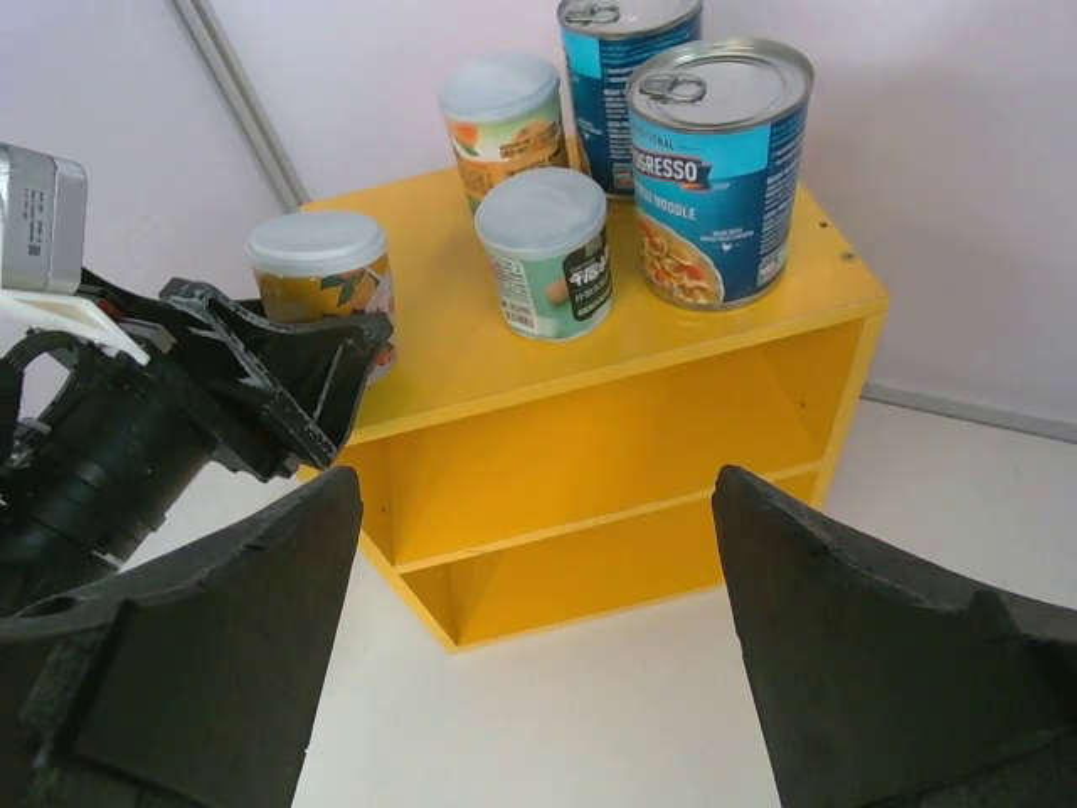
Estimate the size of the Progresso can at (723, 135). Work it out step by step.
True size ≈ 13.3 cm
Endpoints: (717, 42), (736, 304)
Size in the image = √((736 − 717)² + (304 − 42)²) = 263 px
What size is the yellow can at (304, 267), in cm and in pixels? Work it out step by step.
True size ≈ 6.3 cm
Endpoints: (253, 269), (390, 264)
Size in the image = √((390 − 253)² + (269 − 264)²) = 137 px
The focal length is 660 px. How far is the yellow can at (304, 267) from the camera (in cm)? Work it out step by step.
Depth = focal length × true size ÷ size in the image = 660 × 6.3 ÷ 137 = 30.4 cm
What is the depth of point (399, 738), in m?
0.59
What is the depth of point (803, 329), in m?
0.36
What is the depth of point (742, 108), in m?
0.30
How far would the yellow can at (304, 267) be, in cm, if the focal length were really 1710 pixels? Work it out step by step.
Depth = focal length × true size ÷ size in the image = 1710 × 6.3 ÷ 137 = 78.6 cm
